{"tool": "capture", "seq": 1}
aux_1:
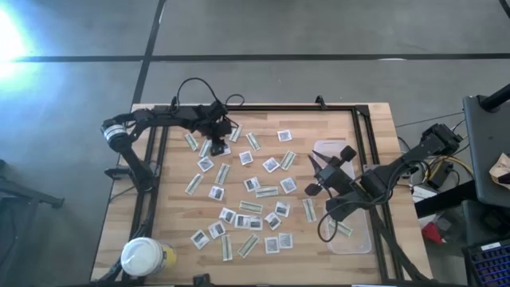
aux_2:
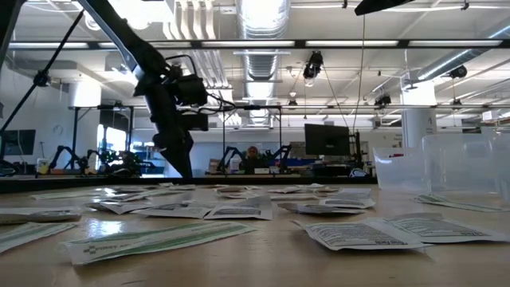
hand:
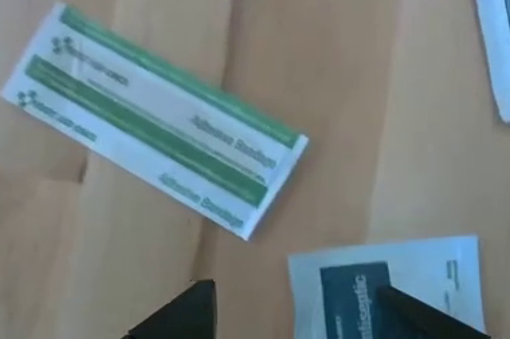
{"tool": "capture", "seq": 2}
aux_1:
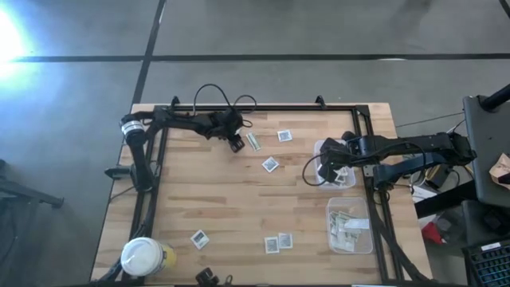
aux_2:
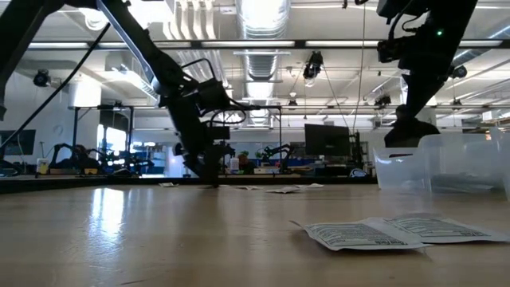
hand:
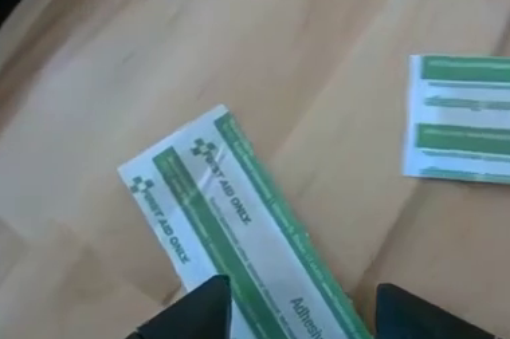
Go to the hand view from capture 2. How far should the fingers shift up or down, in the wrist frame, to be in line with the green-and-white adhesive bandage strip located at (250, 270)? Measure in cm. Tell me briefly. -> Target offset 0.5 centimetres up.
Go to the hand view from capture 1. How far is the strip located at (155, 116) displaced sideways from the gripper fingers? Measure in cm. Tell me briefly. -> Around 4.2 centimetres to the left.
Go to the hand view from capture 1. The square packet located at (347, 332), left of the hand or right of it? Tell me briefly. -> Right, as far as I can tell.
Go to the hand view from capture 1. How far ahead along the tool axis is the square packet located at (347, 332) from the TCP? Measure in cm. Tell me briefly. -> 1.3 centimetres from the fingertips.
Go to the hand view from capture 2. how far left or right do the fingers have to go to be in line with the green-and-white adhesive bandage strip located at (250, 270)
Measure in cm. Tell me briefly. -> Roughly 1.3 centimetres to the left.
